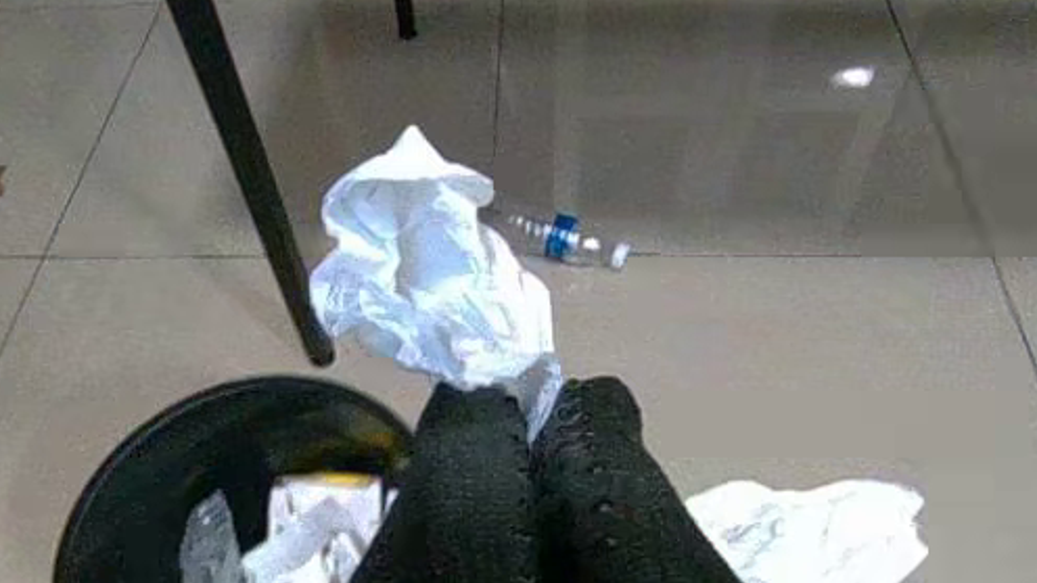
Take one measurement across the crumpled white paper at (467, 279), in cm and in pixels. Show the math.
Actual size ≈ 3.0 cm
Opposite edges: (322, 206), (553, 322)
Size in pixels = √((553 − 322)² + (322 − 206)²) = 258 px
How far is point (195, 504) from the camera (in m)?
0.632
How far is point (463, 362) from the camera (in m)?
0.086
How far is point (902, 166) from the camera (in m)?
0.971
